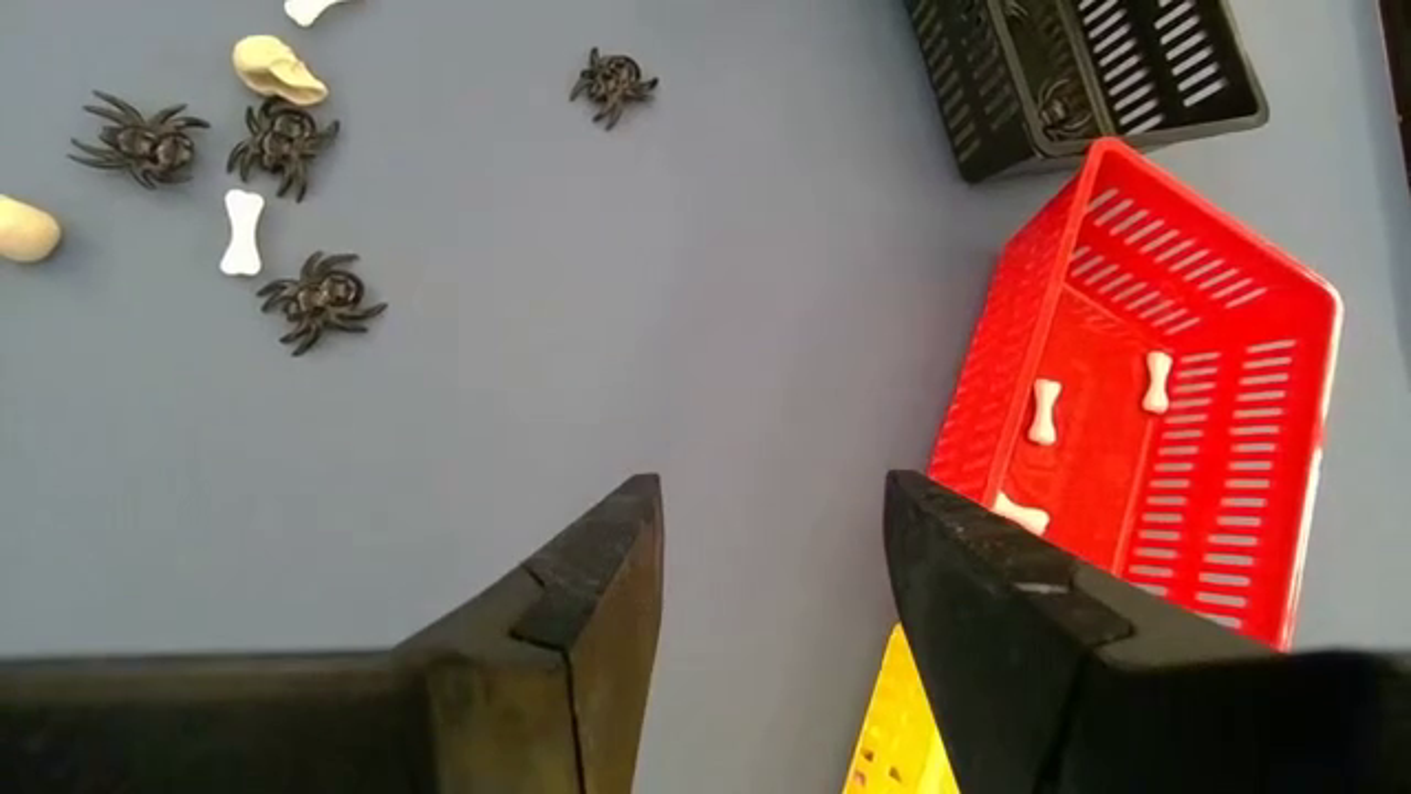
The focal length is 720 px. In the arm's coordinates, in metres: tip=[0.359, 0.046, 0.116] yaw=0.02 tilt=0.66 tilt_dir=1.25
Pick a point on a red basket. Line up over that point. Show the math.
Red basket: at (1147, 431)
Where the gripper would land: (640, 548)
Error right in the image: about 0.204 m
Error up in the image: about 0.048 m
Image right, in the arm's axes = (cos(yaw), sin(yaw)) = (cos(0.02), sin(0.02)) = (1.000, 0.020)
Image up, in the arm's axes = (-sin(yaw), cos(yaw)) = (-0.020, 1.000)
Move = error right * image right + error up * image up = 0.204 * (1.000, 0.020) + 0.048 * (-0.020, 1.000) = (0.203, 0.052) m
Target = tip + move = (0.359, 0.046) + (0.203, 0.052) = (0.562, 0.098) m
Distance to move = sqrt(0.203^2 + 0.052^2) = 0.210 m
Lined up before moving (within 0.02 m)? 0.210 >= 0.02, so no
